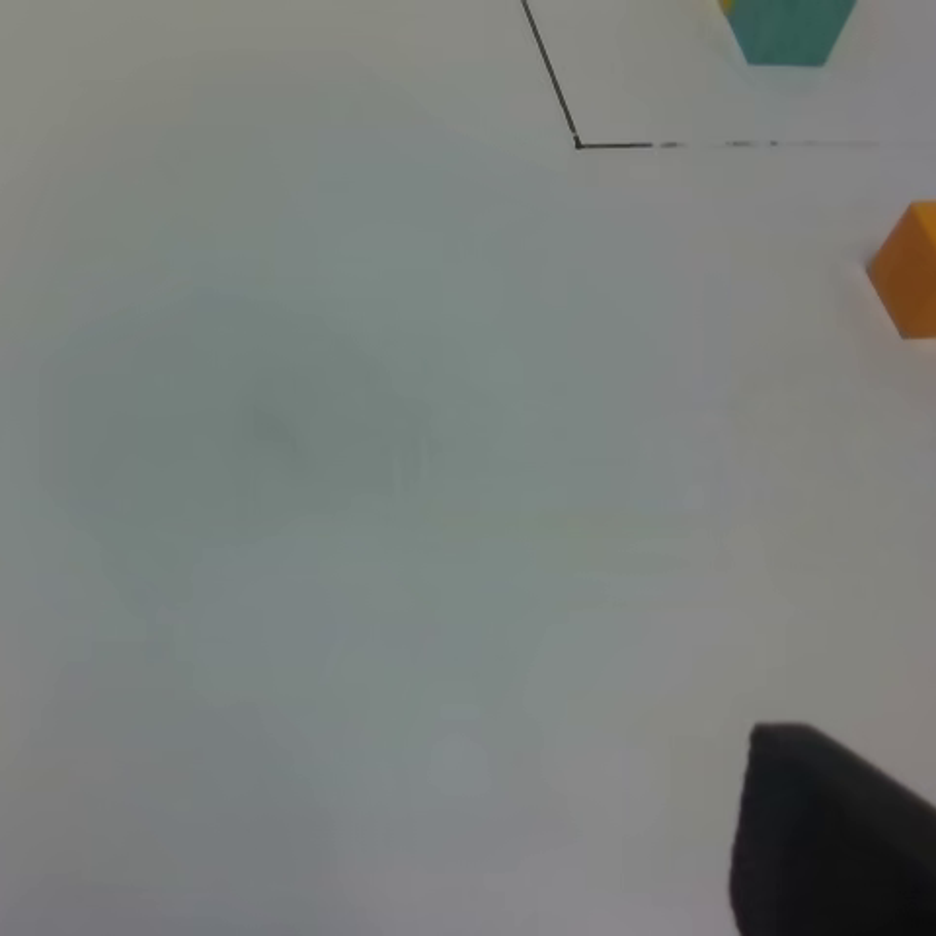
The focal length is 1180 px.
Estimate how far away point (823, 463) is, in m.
0.447
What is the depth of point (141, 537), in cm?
40.1
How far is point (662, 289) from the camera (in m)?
0.491
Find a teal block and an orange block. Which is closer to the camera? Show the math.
Teal block: at (775, 30), depth: about 57.1 cm
Orange block: at (905, 273), depth: about 48.2 cm
Depths: 48.2 < 57.1
Closer: orange block
